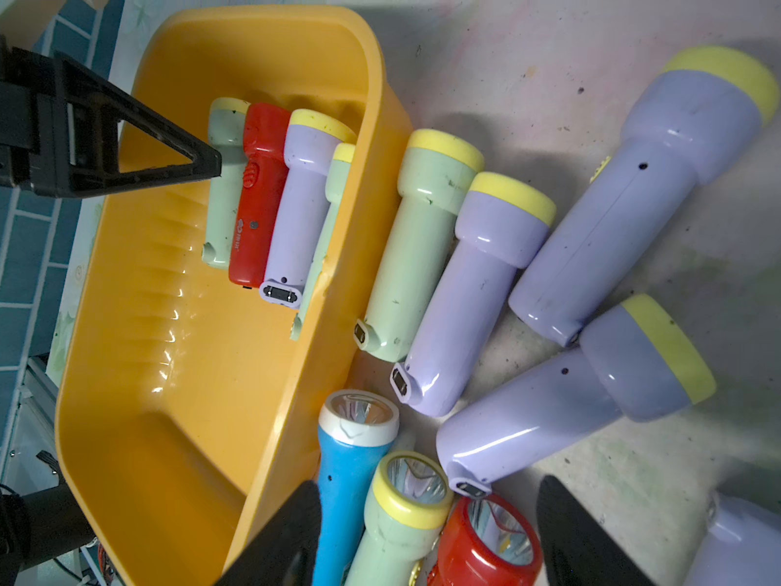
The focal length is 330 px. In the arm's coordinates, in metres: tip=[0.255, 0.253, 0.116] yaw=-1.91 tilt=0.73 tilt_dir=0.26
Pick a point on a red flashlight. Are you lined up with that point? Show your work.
Red flashlight: at (267, 118)
Going straight down, the gripper lands at: (488, 434)
Offset right in the picture ≈ -0.146 m
Offset up in the picture ≈ 0.184 m
Picture right, in the arm's axes = (cos(yaw), sin(yaw)) = (cos(-1.91), sin(-1.91)) = (-0.333, -0.943)
Picture up, in the arm's axes = (-sin(yaw), cos(yaw)) = (0.943, -0.333)
Move = offset right × picture right + offset up × picture up = -0.146 × (-0.333, -0.943) + 0.184 × (0.943, -0.333) = (0.222, 0.076) m
Target = tip + move = (0.255, 0.253) + (0.222, 0.076) = (0.477, 0.329) m
Distance to move = √(0.222² + 0.076²) = 0.235 m
Lined up (within 0.02 m)? 0.235 ≥ 0.02, so no
